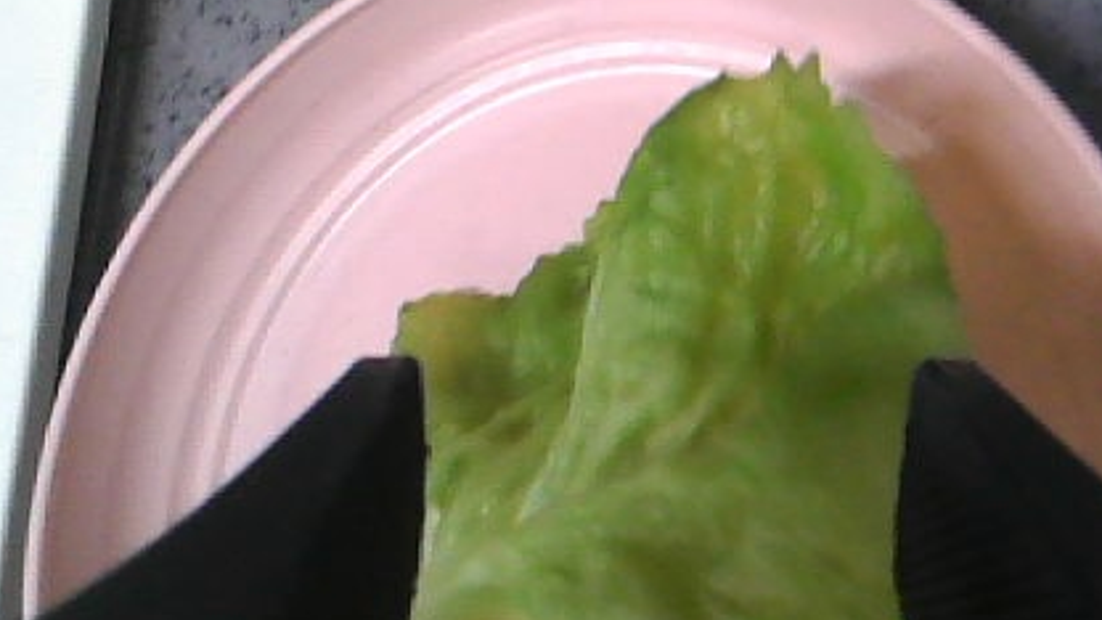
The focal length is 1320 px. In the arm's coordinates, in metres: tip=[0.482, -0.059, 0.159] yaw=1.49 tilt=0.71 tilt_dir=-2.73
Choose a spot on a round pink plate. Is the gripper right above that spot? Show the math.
Round pink plate: pixel (438, 131)
Where the gripper would land: (782, 462)
Offset right in the picture ≈ -0.080 m
Offset up in the picture ≈ 0.059 m
Picture right, in the arm's axes = (cos(yaw), sin(yaw)) = (cos(1.49), sin(1.49)) = (0.081, 0.997)
Picture up, in the arm's axes = (-sin(yaw), cos(yaw)) = (-0.997, 0.081)
Move = offset right × picture right + offset up × picture up = -0.080 × (0.081, 0.997) + 0.059 × (-0.997, 0.081) = (-0.065, -0.075) m
Target = tip + move = (0.482, -0.059) + (-0.065, -0.075) = (0.417, -0.134) m
Length of the move = √((-0.065)² + (-0.075)²) = 0.099 m
Lined up (within 0.02 m)? 0.099 ≥ 0.02, so no
